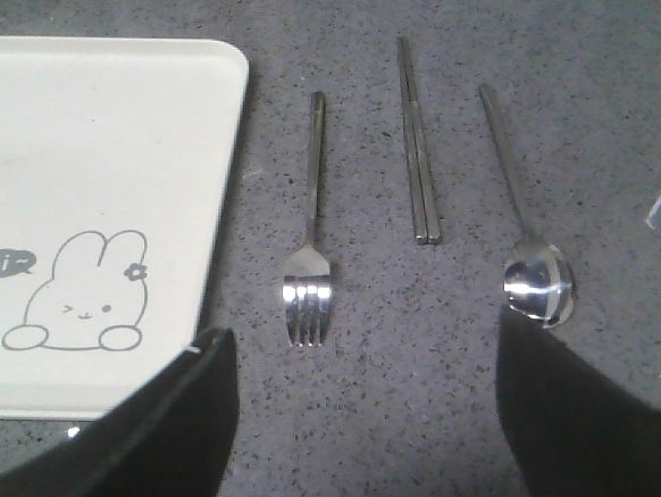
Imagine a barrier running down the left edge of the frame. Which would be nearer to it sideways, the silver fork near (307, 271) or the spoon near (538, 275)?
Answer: the silver fork
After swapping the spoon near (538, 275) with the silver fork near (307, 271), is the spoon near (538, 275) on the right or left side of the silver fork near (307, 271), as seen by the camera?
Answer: left
